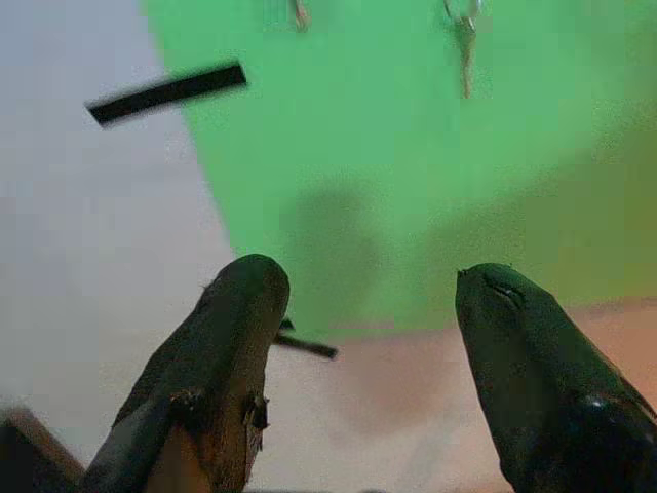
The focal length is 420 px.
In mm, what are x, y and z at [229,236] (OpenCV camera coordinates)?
(-80, -7, 328)

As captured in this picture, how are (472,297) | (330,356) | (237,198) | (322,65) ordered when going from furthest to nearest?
(330,356) → (237,198) → (322,65) → (472,297)

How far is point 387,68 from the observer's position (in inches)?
10.04

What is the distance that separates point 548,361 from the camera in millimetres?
64

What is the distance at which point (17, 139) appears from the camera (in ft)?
0.918

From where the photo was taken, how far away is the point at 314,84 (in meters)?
0.262

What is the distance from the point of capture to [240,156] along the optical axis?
0.952ft

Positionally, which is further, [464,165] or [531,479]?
[464,165]

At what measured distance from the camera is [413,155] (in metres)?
0.287

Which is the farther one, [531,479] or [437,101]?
[437,101]

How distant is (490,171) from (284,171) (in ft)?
0.474

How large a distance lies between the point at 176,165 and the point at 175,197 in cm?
2.6

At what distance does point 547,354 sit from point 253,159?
25.5 centimetres

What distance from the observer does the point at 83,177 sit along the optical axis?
0.978ft

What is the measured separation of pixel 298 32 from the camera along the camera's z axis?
0.245 metres

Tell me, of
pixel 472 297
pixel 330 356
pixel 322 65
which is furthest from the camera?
pixel 330 356

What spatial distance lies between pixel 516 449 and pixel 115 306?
1.239ft

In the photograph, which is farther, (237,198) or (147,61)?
(237,198)

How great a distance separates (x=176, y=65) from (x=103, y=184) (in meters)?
0.107

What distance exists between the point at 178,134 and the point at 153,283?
0.463 feet

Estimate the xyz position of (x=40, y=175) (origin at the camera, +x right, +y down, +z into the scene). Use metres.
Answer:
(-0.207, -0.050, 0.296)

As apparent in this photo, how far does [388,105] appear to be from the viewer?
0.878 ft

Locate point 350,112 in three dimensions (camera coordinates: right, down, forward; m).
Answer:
(0.012, -0.086, 0.271)
